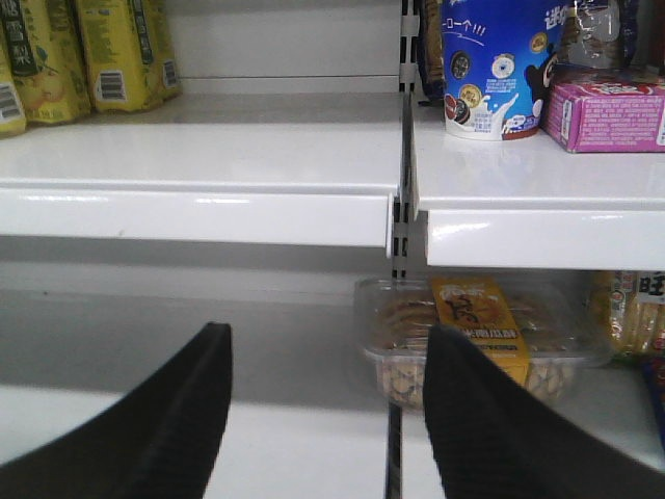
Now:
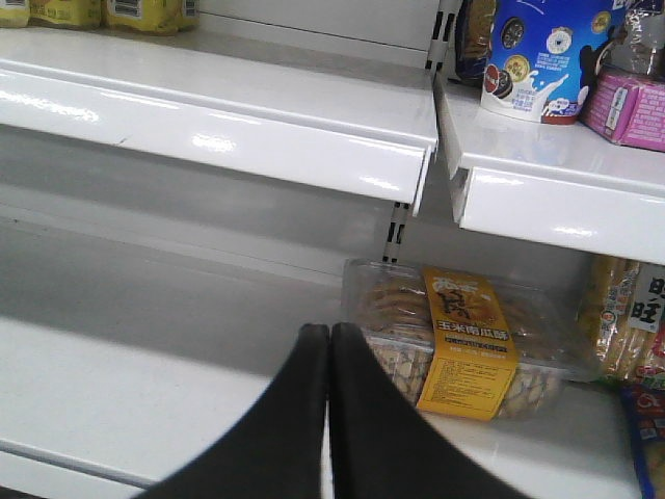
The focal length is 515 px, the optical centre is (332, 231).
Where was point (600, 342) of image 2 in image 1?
[613, 322]
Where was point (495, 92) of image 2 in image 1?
[455, 118]
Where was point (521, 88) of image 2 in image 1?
[477, 113]
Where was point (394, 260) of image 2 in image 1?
[403, 272]
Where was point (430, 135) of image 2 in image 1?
[392, 181]
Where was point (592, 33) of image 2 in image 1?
[533, 54]
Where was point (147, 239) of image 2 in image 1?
[168, 290]
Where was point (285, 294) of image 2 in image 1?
[305, 322]
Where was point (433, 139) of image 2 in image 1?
[395, 185]
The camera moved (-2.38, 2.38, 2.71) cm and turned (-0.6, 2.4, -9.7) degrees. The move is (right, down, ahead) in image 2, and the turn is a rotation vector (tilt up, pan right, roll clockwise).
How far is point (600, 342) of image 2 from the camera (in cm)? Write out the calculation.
Match in image 1: (613, 322)
Lens distortion: small
With the camera's turn undone = (613, 322) rotated by (0.6, -2.4, 9.7) degrees = (567, 358)
Shift in x = 567 - 600 = -33 px
Pixels from centre = 567 - 332 = 235 px
Depth = (focal length * move right - pixels from centre * move ahead) / shift = (515 * (-2.38) - 235 * 2.71) / (-33) = (-1225.7 - 636.85) / (-33) = -1862.55 / (-33) = 56.4 cm
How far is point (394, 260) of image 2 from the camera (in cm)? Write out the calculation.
Match in image 1: (403, 272)
Lens distortion: small
With the camera's turn undone = (403, 272) rotated by (0.6, -2.4, 9.7) degrees = (374, 276)
Shift in x = 374 - 394 = -20 px
Pixels from centre = 374 - 332 = 42 px
Depth = (focal length * move right - pixels from centre * move ahead) / shift = (515 * (-2.38) - 42 * 2.71) / (-20) = (-1225.7 - 113.82) / (-20) = -1339.52 / (-20) = 67.0 cm
